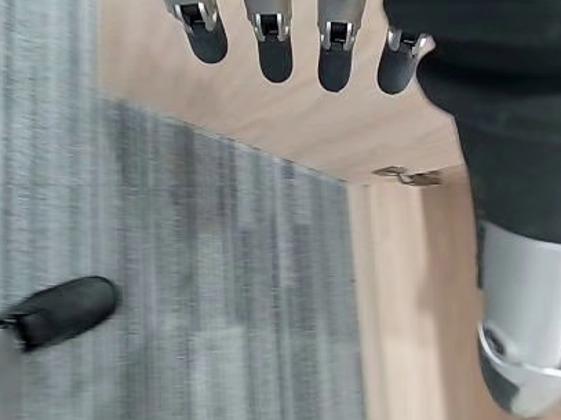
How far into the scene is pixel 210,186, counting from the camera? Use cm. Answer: Roughly 64.9 centimetres from the viewpoint.
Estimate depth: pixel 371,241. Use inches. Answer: 27.5 inches or so.
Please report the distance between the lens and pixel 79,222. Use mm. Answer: Roughly 574 millimetres.
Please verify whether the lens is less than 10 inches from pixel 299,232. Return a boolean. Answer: false
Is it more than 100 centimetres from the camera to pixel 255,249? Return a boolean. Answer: false
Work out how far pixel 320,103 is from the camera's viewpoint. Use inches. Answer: About 17.6 inches.
